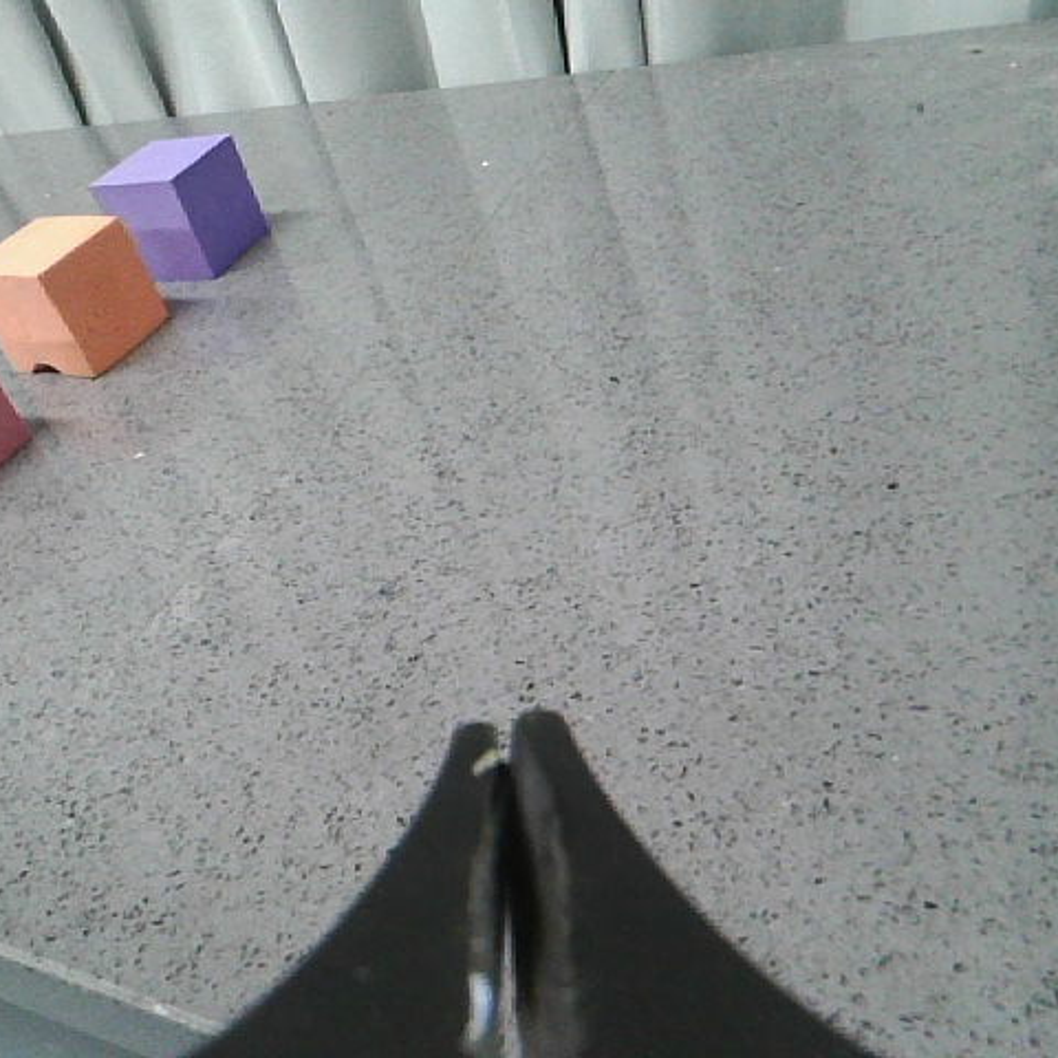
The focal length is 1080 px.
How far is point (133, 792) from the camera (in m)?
0.322
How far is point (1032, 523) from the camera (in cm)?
32.0
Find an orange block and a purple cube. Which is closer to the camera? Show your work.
Orange block: at (67, 298), depth ~ 52.0 cm
Purple cube: at (181, 192), depth ~ 57.5 cm
Depths: 52.0 < 57.5
Closer to the camera: orange block
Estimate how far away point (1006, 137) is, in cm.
51.0
